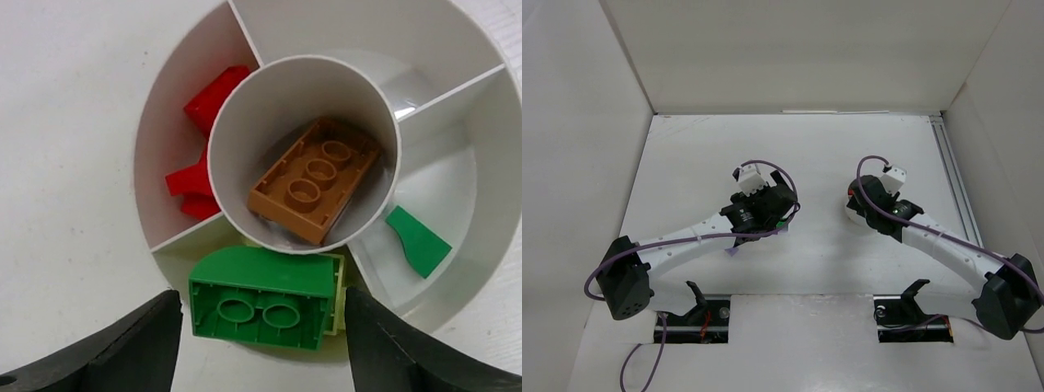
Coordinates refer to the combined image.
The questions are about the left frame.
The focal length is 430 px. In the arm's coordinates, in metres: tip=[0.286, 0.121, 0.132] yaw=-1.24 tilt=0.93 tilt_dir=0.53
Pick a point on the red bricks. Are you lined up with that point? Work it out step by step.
Red bricks: pixel (197, 178)
Where the gripper would land if lowered straight down: (262, 298)
Offset right in the image ~ -0.038 m
Offset up in the image ~ 0.048 m
Image right, in the arm's axes = (cos(yaw), sin(yaw)) = (cos(-1.24), sin(-1.24)) = (0.325, -0.946)
Image up, in the arm's axes = (-sin(yaw), cos(yaw)) = (0.946, 0.325)
Move = offset right * image right + offset up * image up = -0.038 * (0.325, -0.946) + 0.048 * (0.946, 0.325) = (0.033, 0.052) m
Target = tip + move = (0.286, 0.121) + (0.033, 0.052) = (0.319, 0.173) m
Distance to move = sqrt(0.033**2 + 0.052**2) = 0.062 m
Lined up (within 0.02 m)? 0.062 >= 0.02, so no
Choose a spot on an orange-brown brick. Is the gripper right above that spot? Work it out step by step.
Orange-brown brick: pixel (314, 178)
Where the gripper would land if lowered straight down: (262, 298)
Offset right in the image ~ 0.014 m
Offset up in the image ~ 0.045 m
Image right, in the arm's axes = (cos(yaw), sin(yaw)) = (cos(-1.24), sin(-1.24)) = (0.325, -0.946)
Image up, in the arm's axes = (-sin(yaw), cos(yaw)) = (0.946, 0.325)
Move = offset right * image right + offset up * image up = 0.014 * (0.325, -0.946) + 0.045 * (0.946, 0.325) = (0.047, 0.001) m
Target = tip + move = (0.286, 0.121) + (0.047, 0.001) = (0.333, 0.122) m
Distance to move = sqrt(0.047**2 + 0.001**2) = 0.047 m
Lined up (within 0.02 m)? 0.047 >= 0.02, so no
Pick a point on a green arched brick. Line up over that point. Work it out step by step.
Green arched brick: pixel (259, 318)
Where the gripper would land if lowered straight down: (262, 298)
Offset right in the image ~ -0.003 m
Offset up in the image ~ -0.008 m
Image right, in the arm's axes = (cos(yaw), sin(yaw)) = (cos(-1.24), sin(-1.24)) = (0.325, -0.946)
Image up, in the arm's axes = (-sin(yaw), cos(yaw)) = (0.946, 0.325)
Move = offset right * image right + offset up * image up = -0.003 * (0.325, -0.946) + (-0.008) * (0.946, 0.325) = (-0.009, 0.000) m
Target = tip + move = (0.286, 0.121) + (-0.009, 0.000) = (0.277, 0.121) m
Distance to move = sqrt((-0.009)**2 + 0.000**2) = 0.009 m
Lined up before moving (within 0.02 m)? 0.009 < 0.02, so yes
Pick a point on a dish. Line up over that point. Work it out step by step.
Dish: pixel (364, 15)
Where the gripper would land if lowered straight down: (262, 298)
Offset right in the image ~ 0.034 m
Offset up in the image ~ 0.107 m
Image right, in the arm's axes = (cos(yaw), sin(yaw)) = (cos(-1.24), sin(-1.24)) = (0.325, -0.946)
Image up, in the arm's axes = (-sin(yaw), cos(yaw)) = (0.946, 0.325)
Move = offset right * image right + offset up * image up = 0.034 * (0.325, -0.946) + 0.107 * (0.946, 0.325) = (0.112, 0.003) m
Target = tip + move = (0.286, 0.121) + (0.112, 0.003) = (0.398, 0.124) m
Distance to move = sqrt(0.112**2 + 0.003**2) = 0.112 m
Lined up before moving (within 0.02 m)? 0.112 >= 0.02, so no
